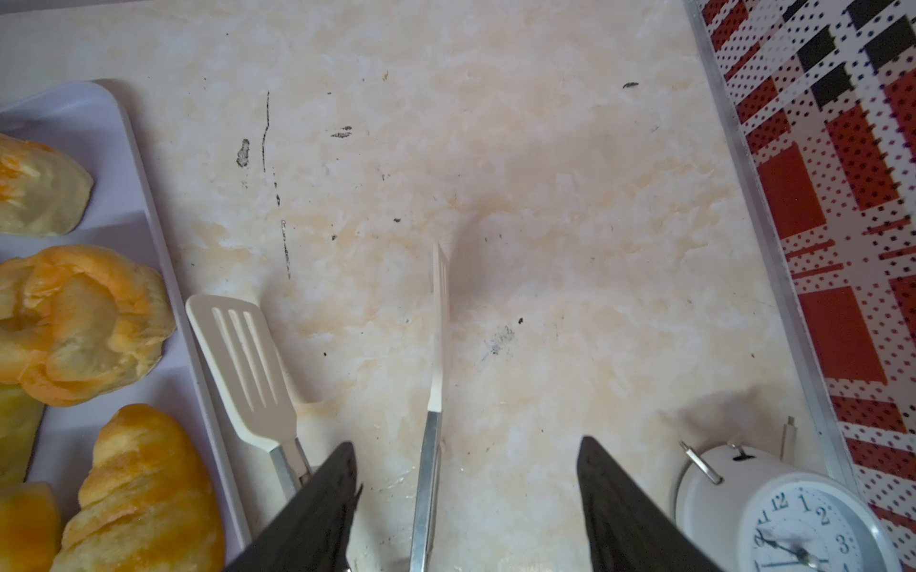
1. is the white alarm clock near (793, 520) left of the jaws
No.
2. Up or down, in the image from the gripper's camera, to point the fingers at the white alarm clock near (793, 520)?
down
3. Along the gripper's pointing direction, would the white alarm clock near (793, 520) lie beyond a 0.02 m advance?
Yes.
